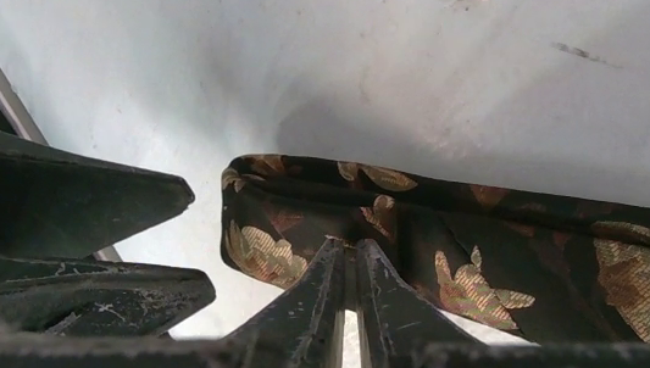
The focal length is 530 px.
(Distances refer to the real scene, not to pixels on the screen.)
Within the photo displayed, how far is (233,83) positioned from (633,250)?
0.490 feet

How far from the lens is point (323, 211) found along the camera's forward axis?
0.163 metres

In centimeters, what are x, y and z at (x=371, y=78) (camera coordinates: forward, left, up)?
(16.5, -1.5, 3.3)

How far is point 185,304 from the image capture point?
165 mm

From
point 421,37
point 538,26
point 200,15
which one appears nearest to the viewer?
point 538,26

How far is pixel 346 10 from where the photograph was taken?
16.4 cm

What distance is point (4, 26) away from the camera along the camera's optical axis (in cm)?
32.1

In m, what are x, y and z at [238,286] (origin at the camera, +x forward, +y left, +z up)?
(0.245, 0.040, -0.048)

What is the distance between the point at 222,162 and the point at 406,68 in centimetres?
10.0

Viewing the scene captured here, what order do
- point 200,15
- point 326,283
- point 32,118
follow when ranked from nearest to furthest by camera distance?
point 326,283, point 200,15, point 32,118

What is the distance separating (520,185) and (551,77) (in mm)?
31

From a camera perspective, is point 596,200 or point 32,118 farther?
point 32,118

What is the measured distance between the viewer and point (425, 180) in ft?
0.515

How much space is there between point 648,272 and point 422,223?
0.059 metres

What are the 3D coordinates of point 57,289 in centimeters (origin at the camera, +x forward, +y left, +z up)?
(14.3, 7.1, -2.8)

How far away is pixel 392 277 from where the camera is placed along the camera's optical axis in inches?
4.25

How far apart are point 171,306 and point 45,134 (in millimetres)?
217

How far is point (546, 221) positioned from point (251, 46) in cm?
12.0

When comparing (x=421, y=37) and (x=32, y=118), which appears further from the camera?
(x=32, y=118)

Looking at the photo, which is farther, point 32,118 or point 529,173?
point 32,118

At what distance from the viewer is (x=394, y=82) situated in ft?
0.526

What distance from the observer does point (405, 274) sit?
16.2 cm

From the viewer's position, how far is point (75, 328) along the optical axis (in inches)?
6.05
